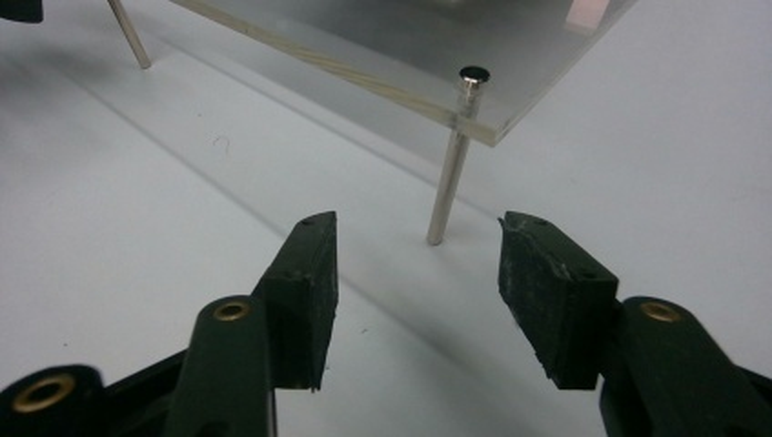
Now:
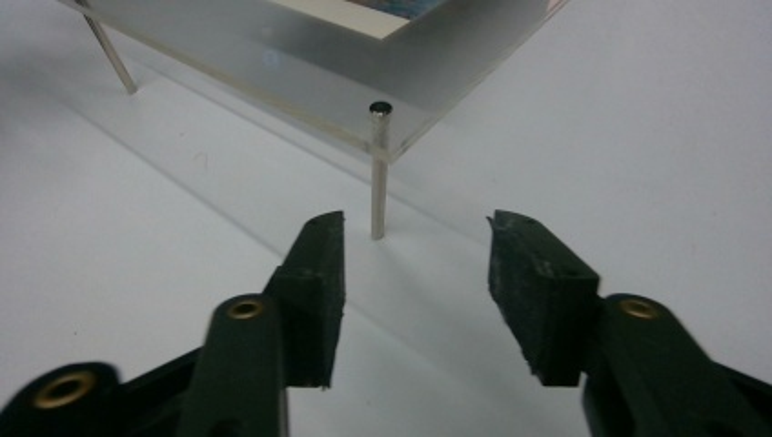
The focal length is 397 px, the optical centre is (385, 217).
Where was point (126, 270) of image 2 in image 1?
[132, 271]
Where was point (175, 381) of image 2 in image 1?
on the gripper
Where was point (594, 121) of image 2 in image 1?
[691, 112]
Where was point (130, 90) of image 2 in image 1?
[143, 64]
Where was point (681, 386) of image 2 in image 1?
on the gripper
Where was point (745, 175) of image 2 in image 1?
out of view
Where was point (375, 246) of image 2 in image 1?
[432, 252]
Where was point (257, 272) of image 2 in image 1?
hidden
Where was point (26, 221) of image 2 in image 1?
[20, 208]
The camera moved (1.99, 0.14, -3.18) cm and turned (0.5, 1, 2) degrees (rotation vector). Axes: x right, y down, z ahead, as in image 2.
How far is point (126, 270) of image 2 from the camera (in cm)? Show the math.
Same point in image 1: (132, 271)
Lens distortion: small
Without the rotation = (132, 271) rotated by (-0.5, -1, -2) degrees = (124, 284)
Disparity in y = 284 - 270 = 14 px
Pixels from centre = 284 - 217 = 67 px
Depth = (focal length * move down - pixels from centre * move ahead) / disparity = (397 * 0.14 - 67 * (-3.18)) / 14 = (55.58 - (-213.06)) / 14 = 268.64 / 14 = 19.2 cm
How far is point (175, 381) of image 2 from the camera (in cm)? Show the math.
Same point in image 1: it moves with the camera, so can't triangulate
Depth ≈ 6.5 cm
